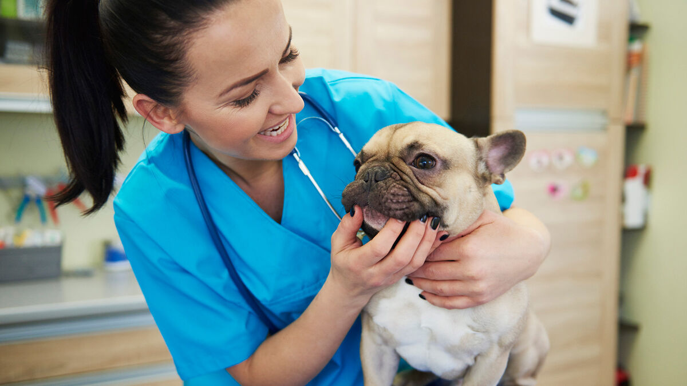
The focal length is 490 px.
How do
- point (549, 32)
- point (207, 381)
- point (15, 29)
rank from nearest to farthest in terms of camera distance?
1. point (207, 381)
2. point (15, 29)
3. point (549, 32)

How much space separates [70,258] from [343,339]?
1.91m

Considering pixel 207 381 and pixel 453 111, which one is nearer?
pixel 207 381

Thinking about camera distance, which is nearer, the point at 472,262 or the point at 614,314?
the point at 472,262

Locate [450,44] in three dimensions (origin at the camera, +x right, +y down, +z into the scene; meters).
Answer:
(0.61, -0.84, 2.78)

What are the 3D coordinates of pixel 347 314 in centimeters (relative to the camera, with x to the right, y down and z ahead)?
(1, 23, 94)

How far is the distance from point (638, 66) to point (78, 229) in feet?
10.3

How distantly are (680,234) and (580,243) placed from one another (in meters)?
0.52

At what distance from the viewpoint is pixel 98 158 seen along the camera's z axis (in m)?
1.02

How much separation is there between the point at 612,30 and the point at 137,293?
273 cm

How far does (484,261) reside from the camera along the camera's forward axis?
2.98 feet

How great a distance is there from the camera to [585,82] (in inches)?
104

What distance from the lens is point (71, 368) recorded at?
1836mm

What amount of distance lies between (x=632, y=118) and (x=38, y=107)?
299 cm

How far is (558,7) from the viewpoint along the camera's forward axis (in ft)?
8.20

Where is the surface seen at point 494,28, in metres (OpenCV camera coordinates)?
(0.75, -0.82, 2.43)

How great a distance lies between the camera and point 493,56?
245cm

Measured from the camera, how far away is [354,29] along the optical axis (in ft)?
8.17

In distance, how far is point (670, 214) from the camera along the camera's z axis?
8.93 ft

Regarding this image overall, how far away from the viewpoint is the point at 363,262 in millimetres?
817

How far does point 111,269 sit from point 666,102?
120 inches

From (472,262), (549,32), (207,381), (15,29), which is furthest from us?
(549,32)

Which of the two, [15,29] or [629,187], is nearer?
[15,29]
